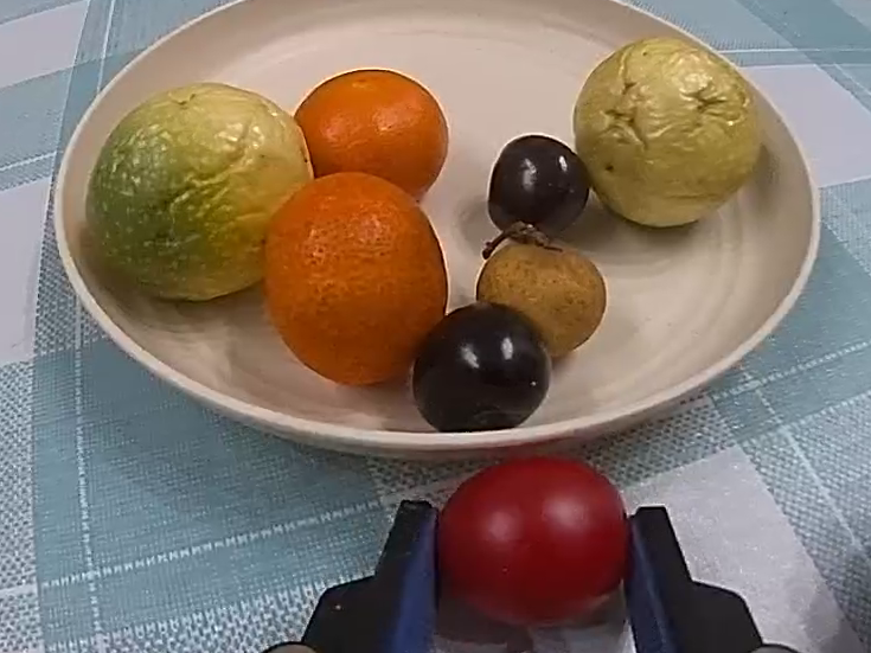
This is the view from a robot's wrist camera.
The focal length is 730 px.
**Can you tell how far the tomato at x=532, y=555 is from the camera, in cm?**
10.6

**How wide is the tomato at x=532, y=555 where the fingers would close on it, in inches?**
1.2

